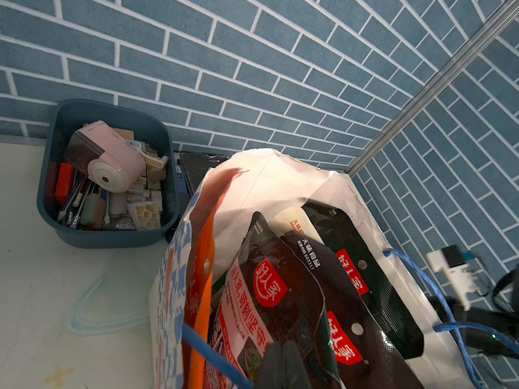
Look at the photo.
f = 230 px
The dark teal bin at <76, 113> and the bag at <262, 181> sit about 38.3 cm from each other.
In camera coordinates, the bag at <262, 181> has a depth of 21.4 cm.
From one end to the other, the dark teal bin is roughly 23.7 cm.
